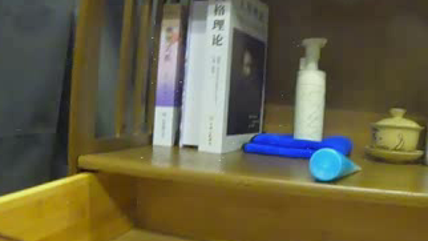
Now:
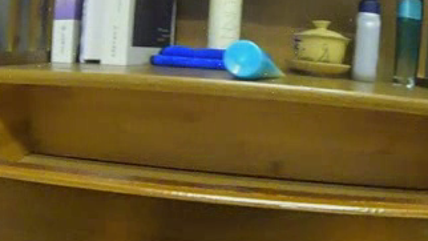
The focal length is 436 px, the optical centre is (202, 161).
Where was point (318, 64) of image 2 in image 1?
[394, 153]
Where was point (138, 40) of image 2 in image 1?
[232, 128]
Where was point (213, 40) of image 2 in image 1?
[299, 129]
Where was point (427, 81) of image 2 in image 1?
out of view
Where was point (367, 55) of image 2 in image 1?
out of view
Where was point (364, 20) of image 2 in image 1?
out of view
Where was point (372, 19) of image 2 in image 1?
out of view
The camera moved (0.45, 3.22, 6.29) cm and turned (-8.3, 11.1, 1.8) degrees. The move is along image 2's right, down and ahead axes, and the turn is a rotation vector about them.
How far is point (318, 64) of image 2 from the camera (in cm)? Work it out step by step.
Match in image 1: (394, 153)
Lens distortion: too large to triangulate
Depth ≈ 52.0 cm
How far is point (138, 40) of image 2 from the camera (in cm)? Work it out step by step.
Match in image 1: (232, 128)
Lens distortion: too large to triangulate
Depth ≈ 52.2 cm
